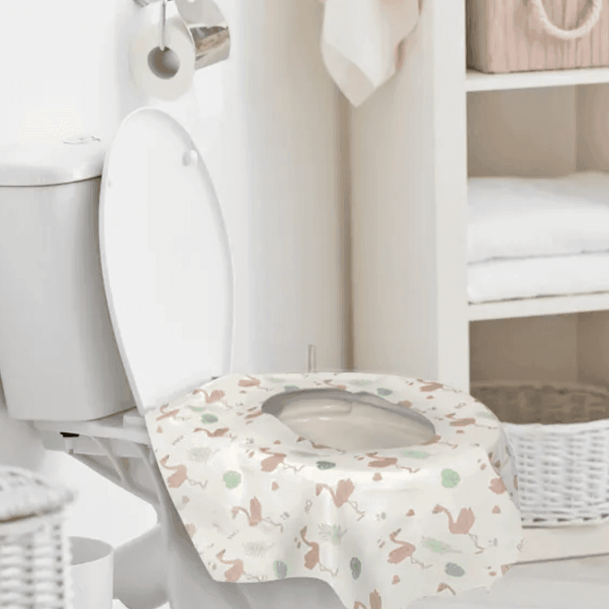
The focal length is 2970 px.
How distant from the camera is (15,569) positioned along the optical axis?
264 cm

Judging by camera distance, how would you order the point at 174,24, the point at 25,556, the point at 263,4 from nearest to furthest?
1. the point at 25,556
2. the point at 174,24
3. the point at 263,4

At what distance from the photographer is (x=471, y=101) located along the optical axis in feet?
17.6

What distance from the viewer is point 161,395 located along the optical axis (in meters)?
3.75

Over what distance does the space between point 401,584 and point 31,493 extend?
859 millimetres

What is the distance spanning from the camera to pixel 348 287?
17.3ft

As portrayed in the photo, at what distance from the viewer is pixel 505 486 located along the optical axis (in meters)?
3.88

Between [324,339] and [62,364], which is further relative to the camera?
[324,339]

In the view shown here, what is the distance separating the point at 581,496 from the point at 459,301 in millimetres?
431

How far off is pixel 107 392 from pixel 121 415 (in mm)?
64

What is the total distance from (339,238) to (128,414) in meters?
1.55

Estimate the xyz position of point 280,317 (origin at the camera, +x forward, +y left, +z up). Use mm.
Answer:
(4896, 39, -21)

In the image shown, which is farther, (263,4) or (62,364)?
(263,4)

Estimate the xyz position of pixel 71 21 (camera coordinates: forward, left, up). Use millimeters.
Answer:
(3824, 299, 363)

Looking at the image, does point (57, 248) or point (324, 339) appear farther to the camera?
point (324, 339)

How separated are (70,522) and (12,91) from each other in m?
0.60

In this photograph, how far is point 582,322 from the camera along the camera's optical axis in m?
5.49

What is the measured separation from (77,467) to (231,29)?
92cm

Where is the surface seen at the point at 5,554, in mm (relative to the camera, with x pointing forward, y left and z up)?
(2626, 264, -221)

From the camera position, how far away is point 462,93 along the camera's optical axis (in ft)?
15.0

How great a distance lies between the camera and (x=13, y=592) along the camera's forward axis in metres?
2.65

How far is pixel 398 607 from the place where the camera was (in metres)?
3.40

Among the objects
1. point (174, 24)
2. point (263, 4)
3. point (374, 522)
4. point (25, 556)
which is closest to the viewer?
point (25, 556)
